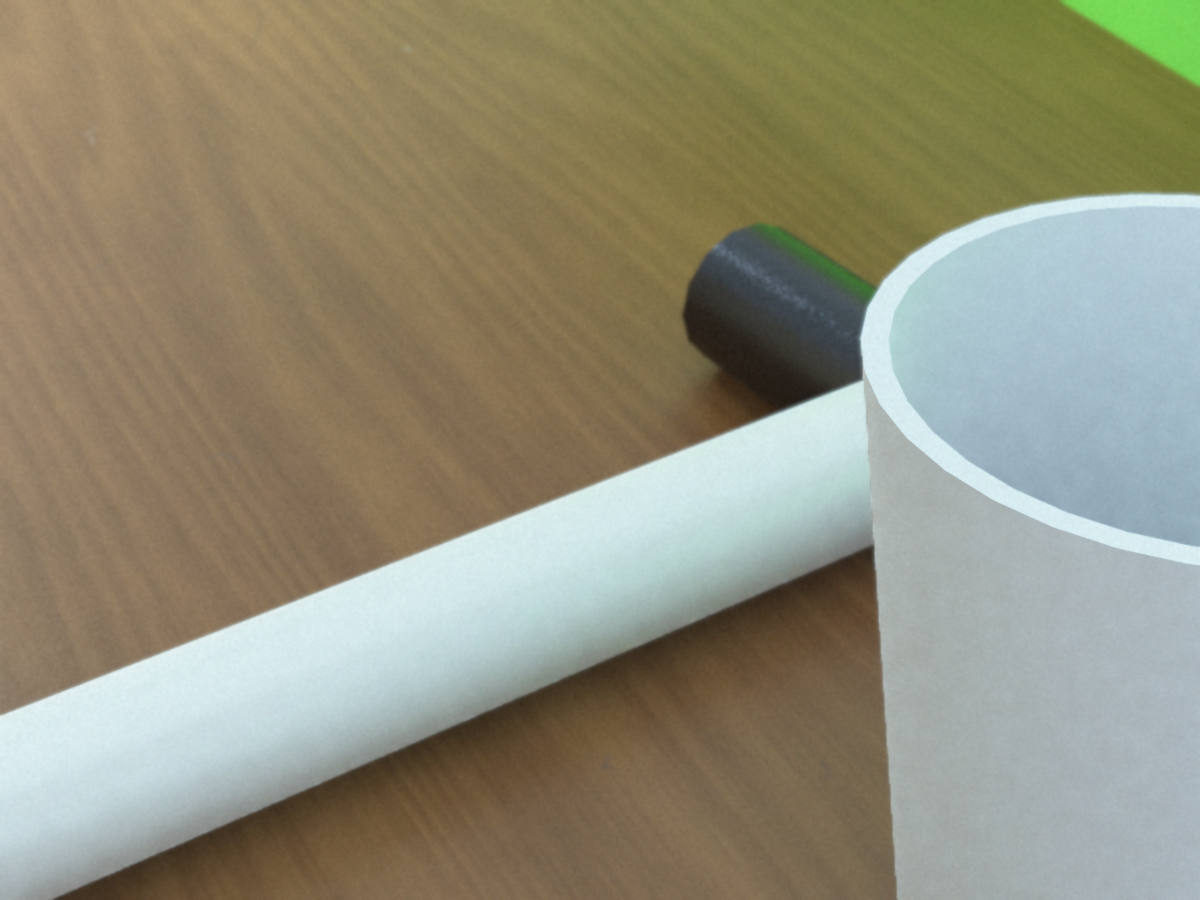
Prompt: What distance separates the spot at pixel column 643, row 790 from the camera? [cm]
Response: approximately 34.9 cm

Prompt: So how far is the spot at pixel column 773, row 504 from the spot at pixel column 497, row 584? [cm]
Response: approximately 4.8 cm

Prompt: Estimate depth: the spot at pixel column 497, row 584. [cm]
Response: approximately 34.9 cm

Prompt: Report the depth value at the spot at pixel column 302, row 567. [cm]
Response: approximately 39.3 cm

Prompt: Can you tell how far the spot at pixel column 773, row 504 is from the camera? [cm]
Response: approximately 37.2 cm

